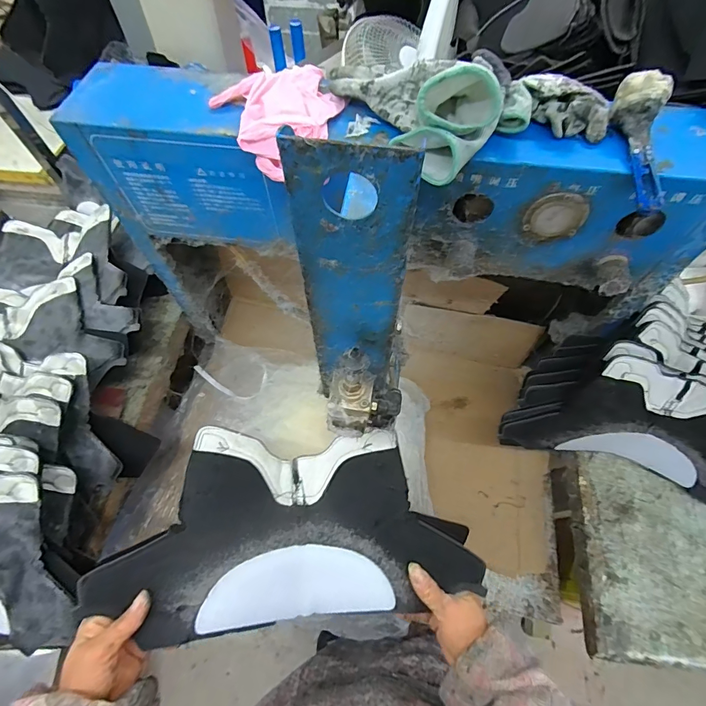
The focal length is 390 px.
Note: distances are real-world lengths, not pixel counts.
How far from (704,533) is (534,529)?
0.221 m

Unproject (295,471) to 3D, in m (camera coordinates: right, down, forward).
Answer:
(-0.068, 0.141, 0.457)

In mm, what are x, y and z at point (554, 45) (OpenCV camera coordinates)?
(216, -330, 415)

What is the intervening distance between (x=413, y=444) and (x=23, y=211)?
3.103ft

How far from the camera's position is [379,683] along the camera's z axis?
0.421 meters

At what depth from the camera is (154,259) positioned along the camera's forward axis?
0.553 m

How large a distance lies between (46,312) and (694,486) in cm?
101.0

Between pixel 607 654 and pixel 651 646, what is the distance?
2.27 inches

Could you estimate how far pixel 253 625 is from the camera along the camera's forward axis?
1.233 ft

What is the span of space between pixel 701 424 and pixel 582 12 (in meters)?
0.515

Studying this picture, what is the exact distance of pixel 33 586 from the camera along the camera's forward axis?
448mm

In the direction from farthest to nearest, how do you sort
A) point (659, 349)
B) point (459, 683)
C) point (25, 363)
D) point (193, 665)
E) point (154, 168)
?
point (193, 665) > point (25, 363) > point (659, 349) > point (154, 168) > point (459, 683)

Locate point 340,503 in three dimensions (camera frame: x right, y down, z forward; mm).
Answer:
(-14, 171, 439)

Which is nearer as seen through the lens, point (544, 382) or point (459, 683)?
point (459, 683)

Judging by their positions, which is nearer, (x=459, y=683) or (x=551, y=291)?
(x=459, y=683)

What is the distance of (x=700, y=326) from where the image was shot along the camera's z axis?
56.7 centimetres

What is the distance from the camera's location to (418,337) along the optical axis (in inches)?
28.51

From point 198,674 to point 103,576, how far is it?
0.925 metres

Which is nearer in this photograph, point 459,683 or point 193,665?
point 459,683

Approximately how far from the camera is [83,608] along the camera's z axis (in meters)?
0.333

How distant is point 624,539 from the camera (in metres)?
0.548

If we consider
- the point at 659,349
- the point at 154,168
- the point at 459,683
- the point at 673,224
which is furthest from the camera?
the point at 659,349

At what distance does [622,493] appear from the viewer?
0.574 m
